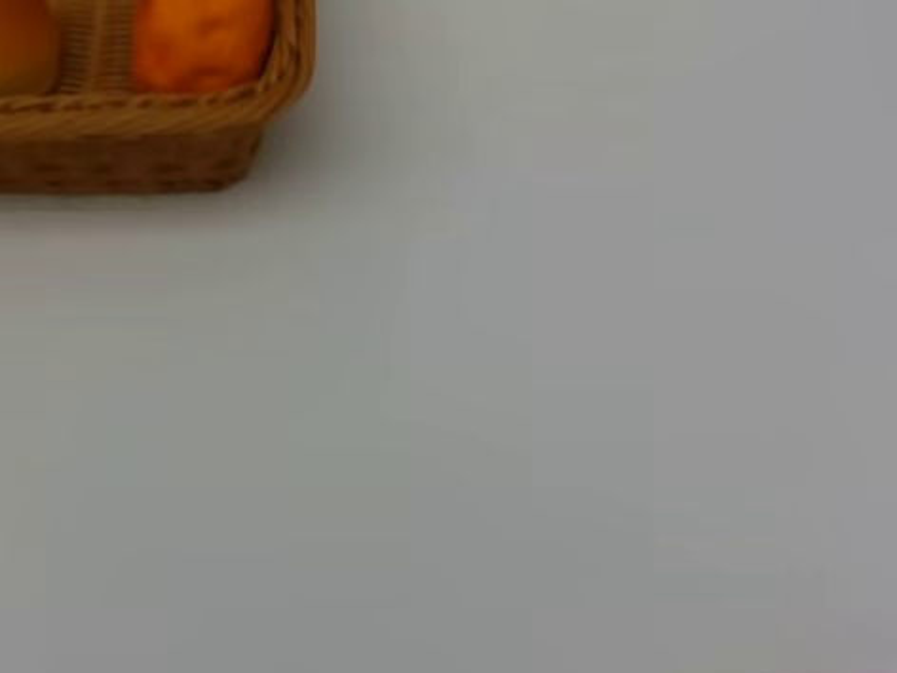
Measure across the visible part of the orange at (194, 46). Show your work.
True span ≈ 5.4 cm
Endpoints: (133, 46), (268, 46)
Span in the image = 268 - 133 = 135 px
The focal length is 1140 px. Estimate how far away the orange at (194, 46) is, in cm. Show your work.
Depth = focal length * true span / span in the image = 1140 * 5.4 / 135 = 45.6 cm
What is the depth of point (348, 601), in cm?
39.4
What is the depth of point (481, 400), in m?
0.436
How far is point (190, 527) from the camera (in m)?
0.411
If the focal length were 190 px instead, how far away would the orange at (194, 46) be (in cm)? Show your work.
Depth = focal length * true span / span in the image = 190 * 5.4 / 135 = 7.6 cm
